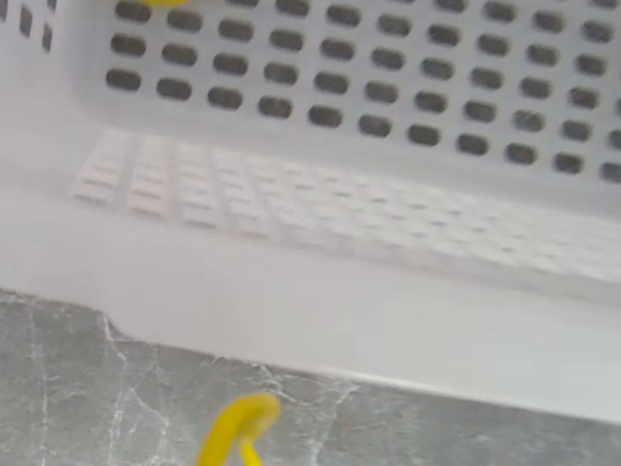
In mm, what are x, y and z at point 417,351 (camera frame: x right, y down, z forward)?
(17, 19, 114)

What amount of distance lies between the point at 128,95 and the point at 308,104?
0.183ft

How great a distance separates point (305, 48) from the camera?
0.203 metres

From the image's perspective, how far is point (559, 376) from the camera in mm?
120

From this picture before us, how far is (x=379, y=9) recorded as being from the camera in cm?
20.9

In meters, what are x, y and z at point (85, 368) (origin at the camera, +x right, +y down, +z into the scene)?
(-0.074, 0.042, 0.193)

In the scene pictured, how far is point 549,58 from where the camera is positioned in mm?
229

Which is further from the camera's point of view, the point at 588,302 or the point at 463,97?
the point at 463,97

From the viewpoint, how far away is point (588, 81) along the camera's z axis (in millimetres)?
230

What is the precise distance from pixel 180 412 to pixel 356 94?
0.111 m

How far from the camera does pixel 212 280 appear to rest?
104 mm

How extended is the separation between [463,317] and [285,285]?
31 mm

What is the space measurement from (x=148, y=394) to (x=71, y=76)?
9.8 centimetres

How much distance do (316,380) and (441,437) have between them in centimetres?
4.9

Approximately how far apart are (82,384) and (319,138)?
10.6 centimetres

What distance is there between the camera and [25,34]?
0.506 feet

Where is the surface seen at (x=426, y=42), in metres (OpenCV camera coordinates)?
(0.032, -0.054, 0.214)

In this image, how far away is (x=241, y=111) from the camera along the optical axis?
198 mm

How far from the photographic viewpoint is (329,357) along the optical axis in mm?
110
